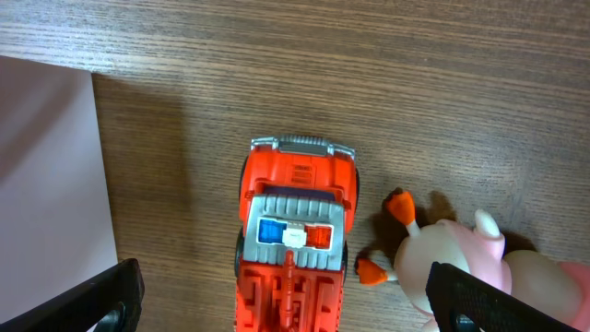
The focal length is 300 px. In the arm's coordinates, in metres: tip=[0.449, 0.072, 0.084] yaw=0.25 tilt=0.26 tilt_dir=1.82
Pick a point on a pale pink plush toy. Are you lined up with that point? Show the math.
Pale pink plush toy: pixel (549, 285)
Where the gripper would land: (292, 243)
Error right in the picture ≈ 0.131 m
Error up in the picture ≈ -0.036 m
Picture right, in the arm's axes = (cos(yaw), sin(yaw)) = (cos(0.25), sin(0.25)) = (0.969, 0.247)
Picture up, in the arm's axes = (-sin(yaw), cos(yaw)) = (-0.247, 0.969)
Move = error right × picture right + error up × picture up = 0.131 × (0.969, 0.247) + (-0.036) × (-0.247, 0.969) = (0.136, -0.003) m
Target = tip + move = (0.449, 0.072) + (0.136, -0.003) = (0.585, 0.069) m
Length of the move = √(0.136² + (-0.003)²) = 0.136 m
Lined up (within 0.02 m)? 0.136 ≥ 0.02, so no
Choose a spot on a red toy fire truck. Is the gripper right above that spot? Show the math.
Red toy fire truck: pixel (300, 174)
Where the gripper would land: (292, 243)
Error right in the picture ≈ 0.004 m
Error up in the picture ≈ 0.023 m
Picture right, in the arm's axes = (cos(yaw), sin(yaw)) = (cos(0.25), sin(0.25)) = (0.969, 0.247)
Picture up, in the arm's axes = (-sin(yaw), cos(yaw)) = (-0.247, 0.969)
Move = error right × picture right + error up × picture up = 0.004 × (0.969, 0.247) + 0.023 × (-0.247, 0.969) = (-0.002, 0.023) m
Target = tip + move = (0.449, 0.072) + (-0.002, 0.023) = (0.447, 0.095) m
Length of the move = √((-0.002)² + 0.023²) = 0.023 m
Lined up (within 0.02 m)? 0.023 ≥ 0.02, so no
